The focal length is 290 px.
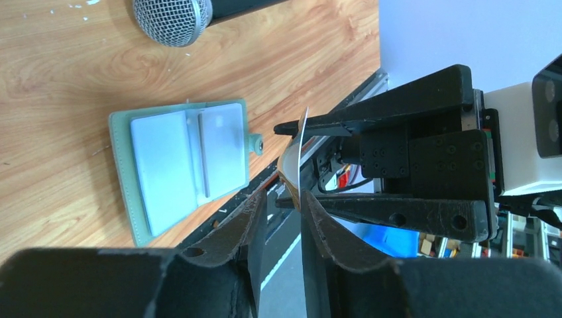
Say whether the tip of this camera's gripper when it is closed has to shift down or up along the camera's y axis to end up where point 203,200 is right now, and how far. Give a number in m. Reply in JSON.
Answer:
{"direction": "down", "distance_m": 0.021}

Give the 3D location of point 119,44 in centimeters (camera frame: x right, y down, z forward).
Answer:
(-12.4, -8.8, 21.1)

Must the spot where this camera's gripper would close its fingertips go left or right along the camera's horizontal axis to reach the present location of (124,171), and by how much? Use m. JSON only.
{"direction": "left", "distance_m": 0.115}

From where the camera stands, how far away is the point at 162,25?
0.197m

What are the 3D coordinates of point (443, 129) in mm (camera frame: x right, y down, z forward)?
(99, -20, 179)

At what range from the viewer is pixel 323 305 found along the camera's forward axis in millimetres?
74

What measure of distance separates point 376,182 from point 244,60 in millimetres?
196

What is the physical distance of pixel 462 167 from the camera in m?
0.161

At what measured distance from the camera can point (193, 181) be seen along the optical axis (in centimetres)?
27.3

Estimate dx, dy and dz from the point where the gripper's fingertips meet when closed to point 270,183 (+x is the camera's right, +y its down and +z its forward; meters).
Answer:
(-0.022, 0.013, 0.258)

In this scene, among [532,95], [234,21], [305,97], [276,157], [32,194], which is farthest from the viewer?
[305,97]

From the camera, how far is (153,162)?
223 mm

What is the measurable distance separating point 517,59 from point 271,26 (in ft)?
1.776

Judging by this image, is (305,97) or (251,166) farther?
(305,97)

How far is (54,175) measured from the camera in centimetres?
19.0

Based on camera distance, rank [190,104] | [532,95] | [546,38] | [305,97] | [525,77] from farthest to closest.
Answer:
[525,77], [546,38], [305,97], [190,104], [532,95]

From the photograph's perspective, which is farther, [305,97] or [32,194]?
[305,97]

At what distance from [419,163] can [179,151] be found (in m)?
0.193

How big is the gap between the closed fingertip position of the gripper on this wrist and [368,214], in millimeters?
63

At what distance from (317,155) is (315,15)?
214mm

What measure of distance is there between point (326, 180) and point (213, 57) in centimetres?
30.5

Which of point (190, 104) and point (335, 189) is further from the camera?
point (335, 189)

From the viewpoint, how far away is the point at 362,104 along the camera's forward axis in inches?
7.23

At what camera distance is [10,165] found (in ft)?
0.563

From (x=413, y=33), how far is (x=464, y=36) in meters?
0.104

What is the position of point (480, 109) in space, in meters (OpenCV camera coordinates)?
(0.110, -0.030, 0.161)

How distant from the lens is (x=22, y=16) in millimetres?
166
